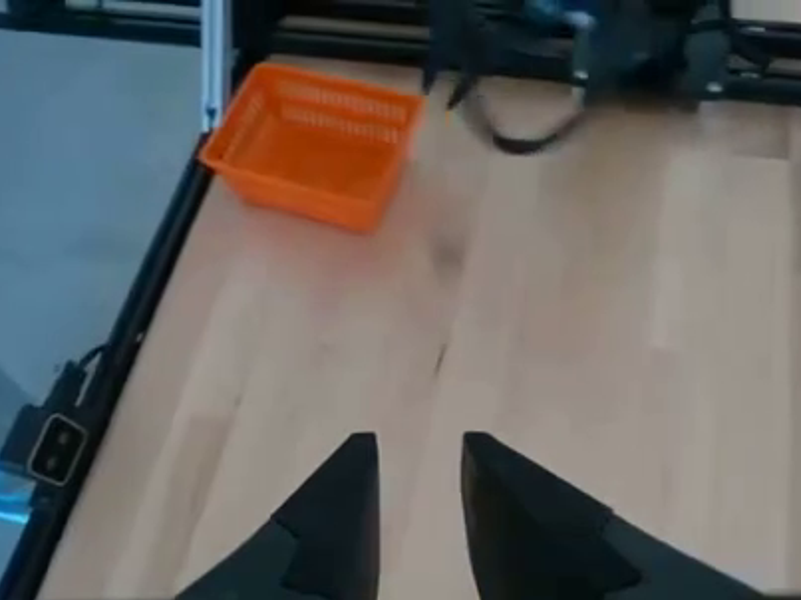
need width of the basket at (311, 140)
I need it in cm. The basket at (311, 140): about 15.4 cm.
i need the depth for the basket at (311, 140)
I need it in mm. Depth: 567 mm.
